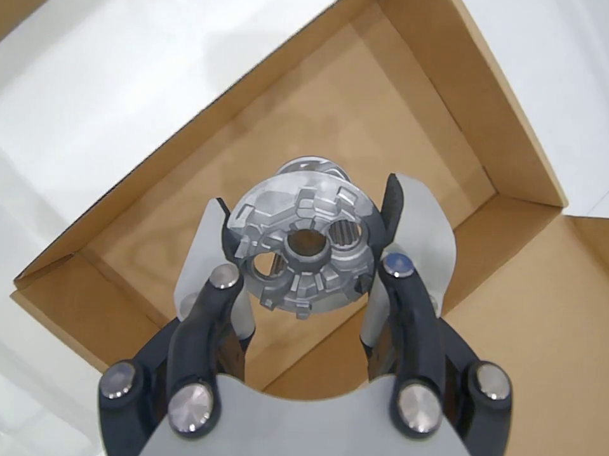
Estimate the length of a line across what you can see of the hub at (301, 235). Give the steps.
Physical size: about 5.6 cm
Edges: (263, 182), (350, 301)
Size in the image = sqrt((350 - 263)^2 + (301 - 182)^2) = 147 px
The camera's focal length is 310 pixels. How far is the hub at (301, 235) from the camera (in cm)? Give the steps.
Depth = focal length * physical size / size in the image = 310 * 5.6 / 147 = 11.8 cm
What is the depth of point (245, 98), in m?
0.212
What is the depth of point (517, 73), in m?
0.380
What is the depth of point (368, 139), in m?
0.256
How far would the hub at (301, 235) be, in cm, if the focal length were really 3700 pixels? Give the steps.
Depth = focal length * physical size / size in the image = 3700 * 5.6 / 147 = 141.0 cm
